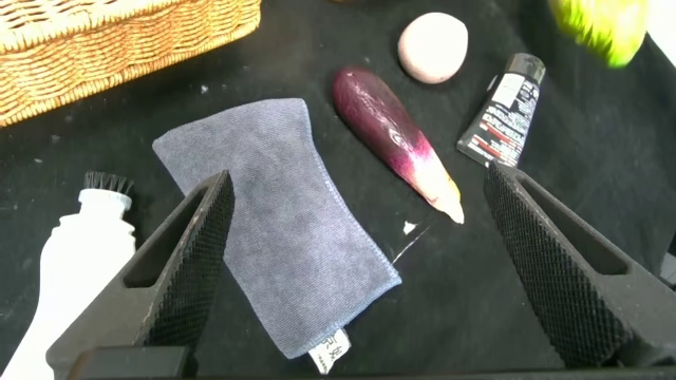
depth from camera for the grey towel @ (264, 243)
Tell me briefly.
Answer: Looks like 224 mm.
For the log: distance between the grey towel @ (264, 243) and the point at (274, 314)? Tell me briefly.
Answer: roughly 45 mm
Figure out whether the point at (247, 25) or the point at (274, 314) is nearer the camera. Tell me briefly.
Answer: It looks like the point at (274, 314) is nearer.
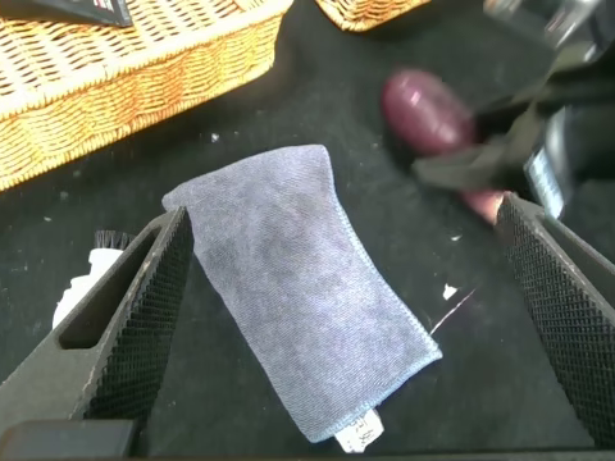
depth from camera for the sweet potato @ (429, 109)
Tell me briefly.
Answer: Looks like 268 mm.
For the log: distance between the point at (226, 206) and the point at (431, 41)? Tell me briefly.
Answer: roughly 274 mm
Figure out whether the point at (431, 41) or the point at (236, 320) is nearer the camera. Tell me briefly.
Answer: It looks like the point at (236, 320) is nearer.
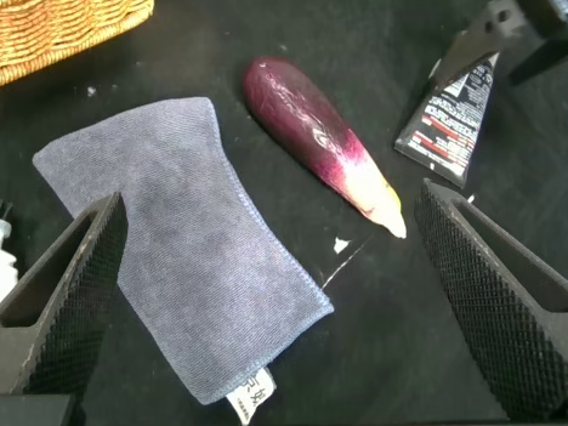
depth from camera for the black printed packet @ (452, 112)
Tell me briefly.
Answer: Looks like 351 mm.
For the log: distance between the point at (74, 54) and the black printed packet @ (452, 112)? Tell me briefly.
Answer: roughly 301 mm
Figure out whether the grey towel @ (162, 239) or the purple vegetable @ (319, 141) is nearer the camera. Tell me briefly.
Answer: It looks like the grey towel is nearer.
